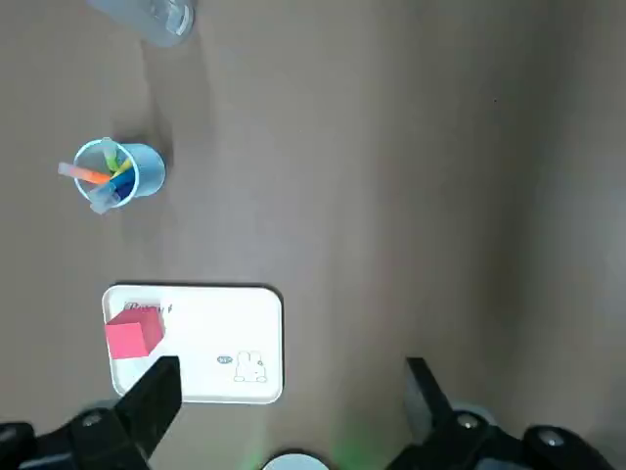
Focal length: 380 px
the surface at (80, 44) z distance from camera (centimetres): 55.0
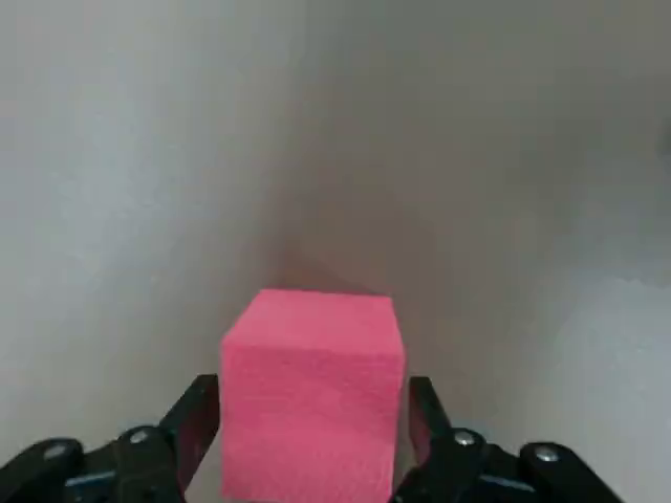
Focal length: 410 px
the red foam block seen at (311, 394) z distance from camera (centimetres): 12.1
